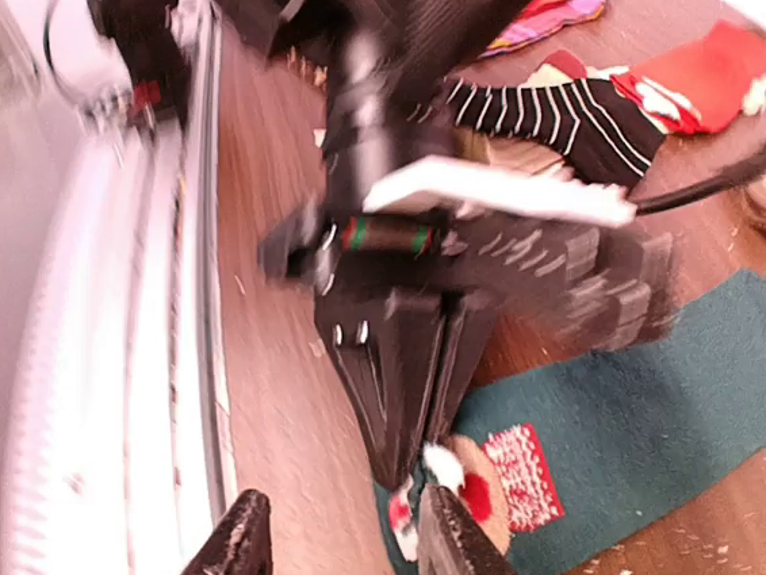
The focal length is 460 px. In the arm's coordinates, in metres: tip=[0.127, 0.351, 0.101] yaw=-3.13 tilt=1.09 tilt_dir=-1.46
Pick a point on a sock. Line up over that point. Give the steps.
Sock: at (581, 118)
Going straight down, the gripper lands at: (385, 537)
Offset right in the image ~ 0.142 m
Offset up in the image ~ 0.214 m
Image right, in the arm's axes = (cos(yaw), sin(yaw)) = (cos(-3.13), sin(-3.13)) = (-1.000, -0.012)
Image up, in the arm's axes = (-sin(yaw), cos(yaw)) = (0.012, -1.000)
Move = offset right * image right + offset up * image up = 0.142 * (-1.000, -0.012) + 0.214 * (0.012, -1.000) = (-0.139, -0.216) m
Goal = tip + move = (0.127, 0.351) + (-0.139, -0.216) = (-0.012, 0.135) m
Length of the move = sqrt((-0.139)**2 + (-0.216)**2) = 0.257 m
Lined up before the move (within 0.02 m)? 0.257 >= 0.02, so no
